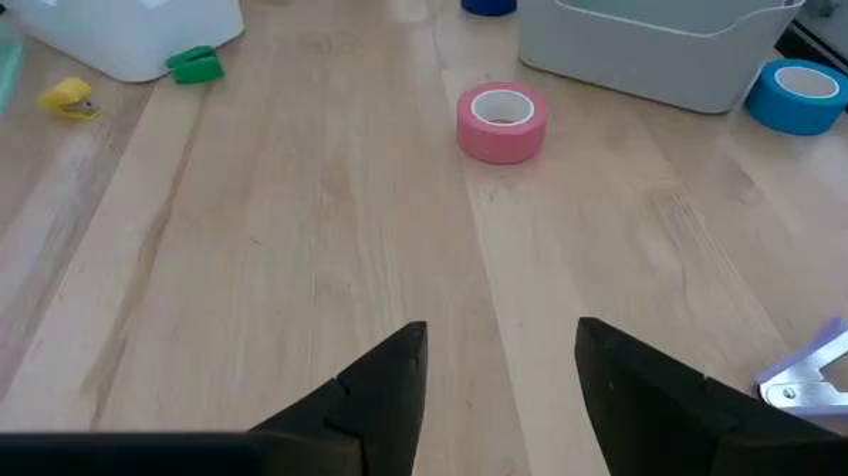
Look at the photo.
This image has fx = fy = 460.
Of the staple remover and the grey bin near (x=668, y=41), which would the gripper's fingertips have to travel farther to reach?
grey bin
Horizontally in the photo, is the path from the grey bin near (x=668, y=41) to the blue roll to the right or to the left?
right
With the blue roll as the fixed target, is the staple remover moved down or up in the image?
up
compared to the staple remover, is the blue roll closer to or farther from the camera?
farther
